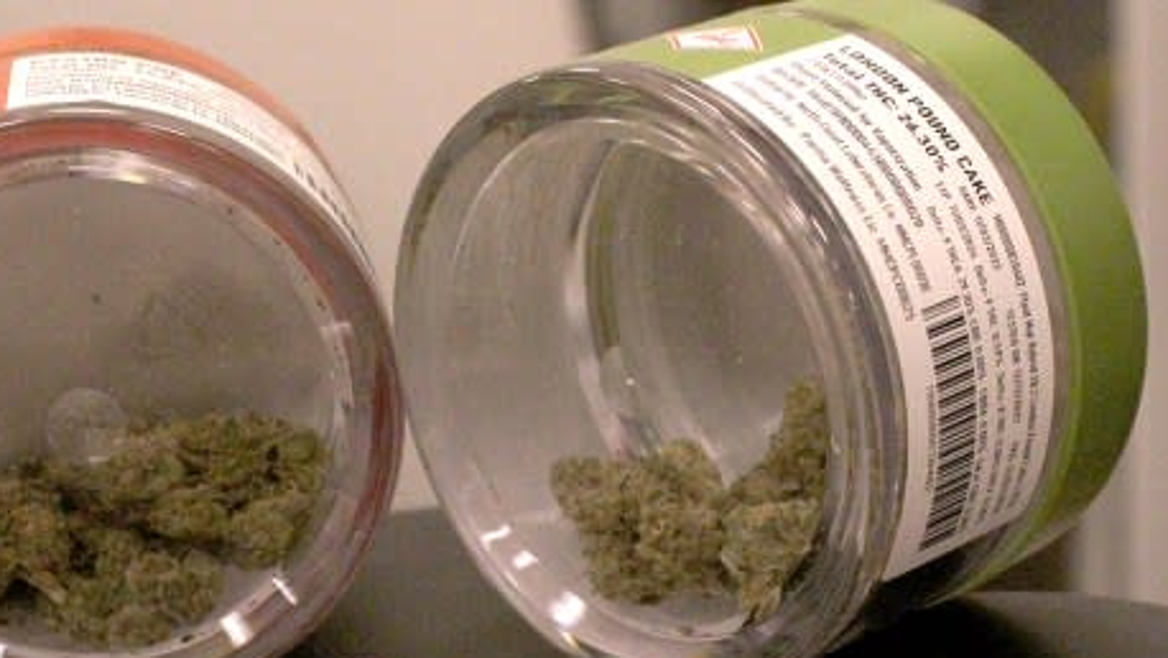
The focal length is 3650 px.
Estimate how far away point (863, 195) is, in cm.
37.2
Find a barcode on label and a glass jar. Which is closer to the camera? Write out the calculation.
Barcode on label: pixel (952, 419), depth ≈ 37.7 cm
Glass jar: pixel (82, 376), depth ≈ 41.7 cm
Compare the depths: 37.7 < 41.7
Answer: barcode on label
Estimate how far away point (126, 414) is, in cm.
41.7
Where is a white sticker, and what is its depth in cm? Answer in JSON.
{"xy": [927, 276], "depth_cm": 37.4}
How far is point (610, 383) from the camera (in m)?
0.424
